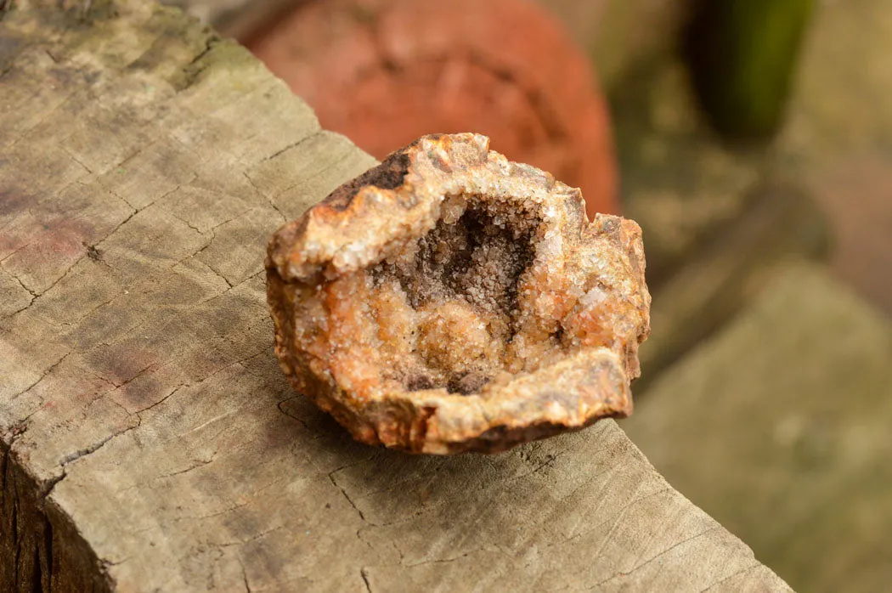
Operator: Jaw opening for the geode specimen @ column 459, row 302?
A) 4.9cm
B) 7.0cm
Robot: B)
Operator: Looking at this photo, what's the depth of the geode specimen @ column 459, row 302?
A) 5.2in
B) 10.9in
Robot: B)
